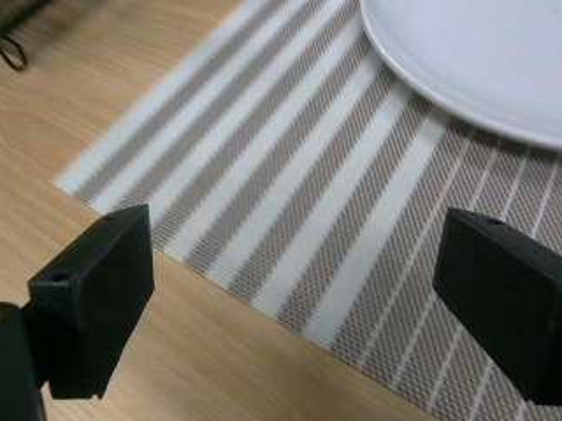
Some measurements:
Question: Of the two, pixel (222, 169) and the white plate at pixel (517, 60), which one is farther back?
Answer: the white plate at pixel (517, 60)

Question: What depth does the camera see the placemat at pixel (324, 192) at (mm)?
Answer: 177 mm

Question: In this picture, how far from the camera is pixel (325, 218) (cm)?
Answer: 17.0 cm

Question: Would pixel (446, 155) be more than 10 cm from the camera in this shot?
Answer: yes

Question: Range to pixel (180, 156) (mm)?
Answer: 189 mm

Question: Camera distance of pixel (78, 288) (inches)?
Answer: 2.4 in

